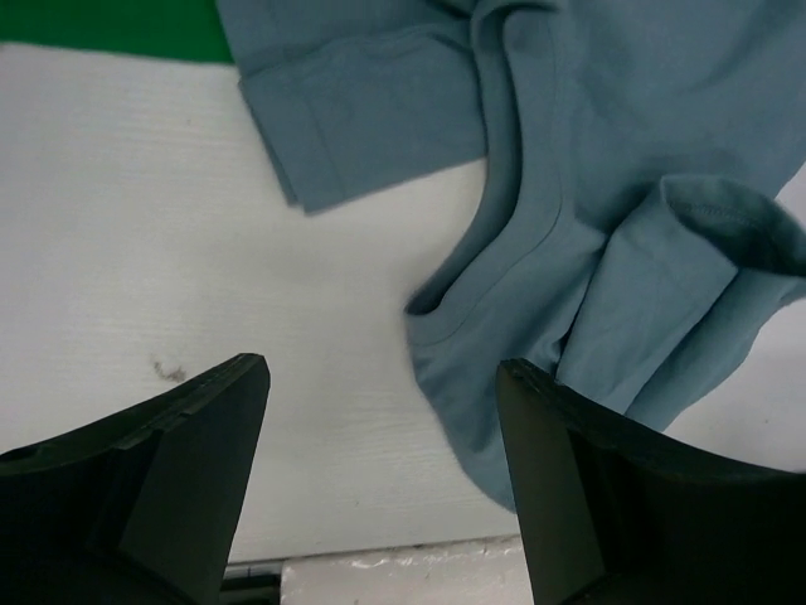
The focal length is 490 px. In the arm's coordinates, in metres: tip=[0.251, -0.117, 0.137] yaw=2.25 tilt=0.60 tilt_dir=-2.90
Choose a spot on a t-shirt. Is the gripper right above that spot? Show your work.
T-shirt: at (625, 259)
Going straight down, the gripper lands at: (323, 267)
Offset right in the picture ≈ 0.144 m
Offset up in the picture ≈ 0.008 m
Picture right, in the arm's axes = (cos(yaw), sin(yaw)) = (cos(2.25), sin(2.25)) = (-0.628, 0.778)
Picture up, in the arm's axes = (-sin(yaw), cos(yaw)) = (-0.778, -0.628)
Move = offset right · picture right + offset up · picture up = 0.144 · (-0.628, 0.778) + 0.008 · (-0.778, -0.628) = (-0.097, 0.107) m
Target = tip + move = (0.251, -0.117) + (-0.097, 0.107) = (0.154, -0.010) m
Length of the move = √((-0.097)² + 0.107²) = 0.144 m
Lined up (within 0.02 m)? 0.144 ≥ 0.02, so no
